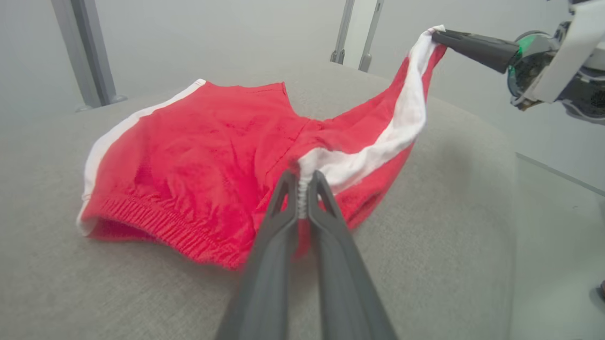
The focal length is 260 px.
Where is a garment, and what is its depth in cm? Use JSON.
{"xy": [187, 163], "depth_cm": 19.6}
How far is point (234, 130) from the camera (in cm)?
27.6
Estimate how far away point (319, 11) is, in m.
1.00
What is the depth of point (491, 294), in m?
0.21
